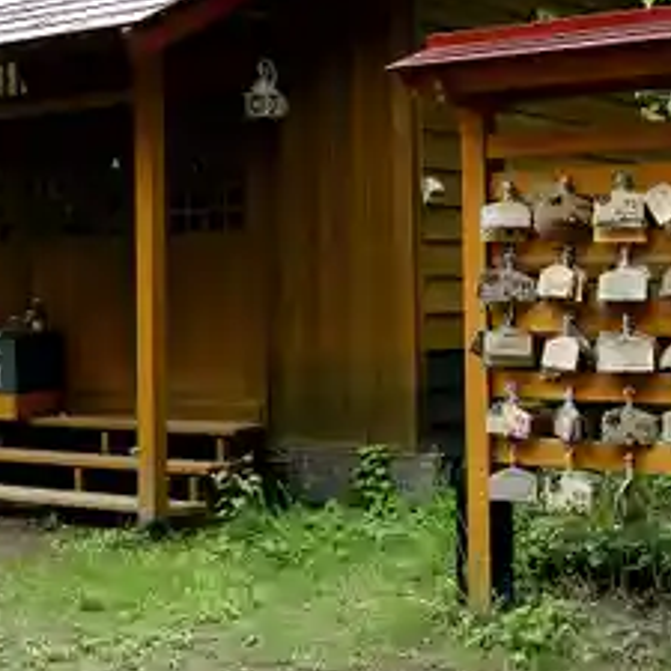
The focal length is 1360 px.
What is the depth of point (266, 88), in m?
7.723
